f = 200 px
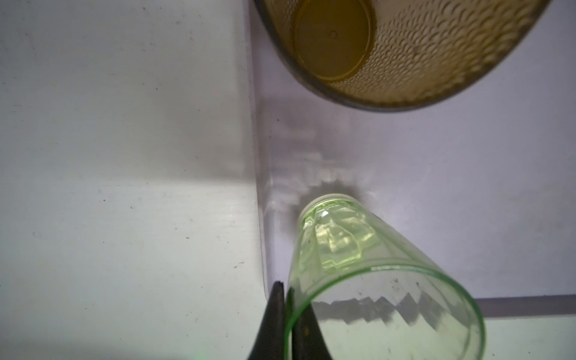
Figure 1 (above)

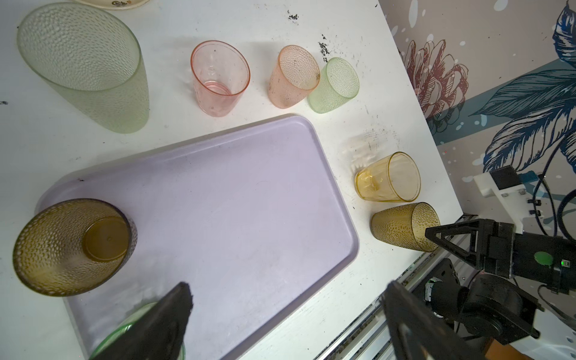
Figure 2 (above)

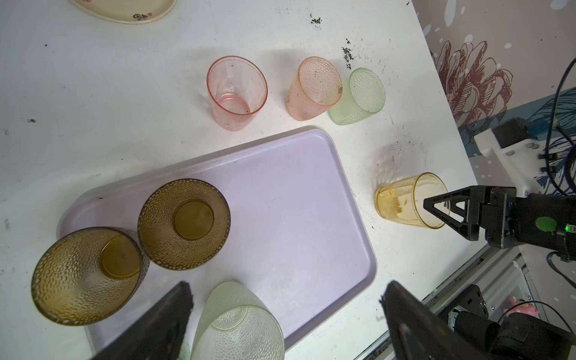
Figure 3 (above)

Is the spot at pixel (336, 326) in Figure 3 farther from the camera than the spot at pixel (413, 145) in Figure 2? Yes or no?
No
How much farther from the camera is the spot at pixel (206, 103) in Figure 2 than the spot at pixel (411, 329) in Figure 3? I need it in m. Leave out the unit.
0.203
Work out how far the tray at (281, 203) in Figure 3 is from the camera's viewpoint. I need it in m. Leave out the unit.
0.322
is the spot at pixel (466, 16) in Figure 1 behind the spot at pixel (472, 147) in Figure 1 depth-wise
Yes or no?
No
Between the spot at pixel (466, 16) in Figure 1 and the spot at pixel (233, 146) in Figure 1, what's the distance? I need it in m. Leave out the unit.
0.120
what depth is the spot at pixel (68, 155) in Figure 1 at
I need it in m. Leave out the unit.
0.136
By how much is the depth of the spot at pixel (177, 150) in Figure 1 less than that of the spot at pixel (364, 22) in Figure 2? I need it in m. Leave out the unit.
0.408
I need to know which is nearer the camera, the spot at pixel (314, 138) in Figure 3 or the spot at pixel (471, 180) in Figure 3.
spot at pixel (314, 138) in Figure 3
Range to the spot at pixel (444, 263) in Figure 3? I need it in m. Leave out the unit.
0.433
